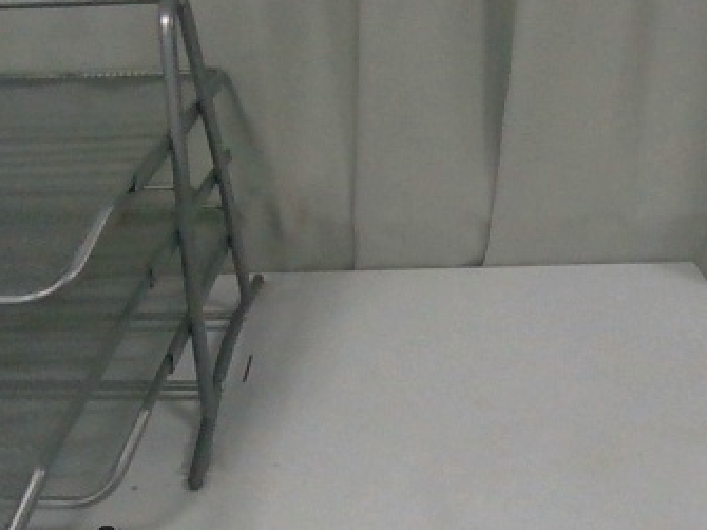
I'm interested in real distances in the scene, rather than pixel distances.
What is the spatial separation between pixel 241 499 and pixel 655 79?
1.468 ft

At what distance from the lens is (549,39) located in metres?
0.645

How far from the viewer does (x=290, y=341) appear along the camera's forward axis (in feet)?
2.115

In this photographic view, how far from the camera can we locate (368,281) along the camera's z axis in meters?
0.725

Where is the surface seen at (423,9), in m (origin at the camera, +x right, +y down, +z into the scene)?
(0.051, -0.186, 0.633)

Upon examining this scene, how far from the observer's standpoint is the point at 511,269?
73.6cm

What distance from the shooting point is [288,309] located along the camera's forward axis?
689mm

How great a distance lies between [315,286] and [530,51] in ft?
0.836

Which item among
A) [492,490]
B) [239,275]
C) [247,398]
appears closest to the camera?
[492,490]

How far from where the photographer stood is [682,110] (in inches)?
26.33

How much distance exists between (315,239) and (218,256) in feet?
0.407

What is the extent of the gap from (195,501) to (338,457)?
9.2cm

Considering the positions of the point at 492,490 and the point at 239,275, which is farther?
the point at 239,275

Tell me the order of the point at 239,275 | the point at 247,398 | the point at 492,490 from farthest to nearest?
the point at 239,275 → the point at 247,398 → the point at 492,490

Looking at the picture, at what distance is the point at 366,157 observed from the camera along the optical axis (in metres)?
0.688

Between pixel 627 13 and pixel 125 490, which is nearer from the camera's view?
pixel 125 490

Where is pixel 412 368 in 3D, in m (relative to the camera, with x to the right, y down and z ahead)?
(0.043, 0.076, 0.606)

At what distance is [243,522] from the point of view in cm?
46.8

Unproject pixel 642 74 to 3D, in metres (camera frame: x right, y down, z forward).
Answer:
(0.224, -0.146, 0.662)

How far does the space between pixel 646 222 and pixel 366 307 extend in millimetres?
253

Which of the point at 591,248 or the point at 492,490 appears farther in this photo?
the point at 591,248

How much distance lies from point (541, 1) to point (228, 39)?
9.16 inches

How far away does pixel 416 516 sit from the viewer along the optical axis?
18.48 inches
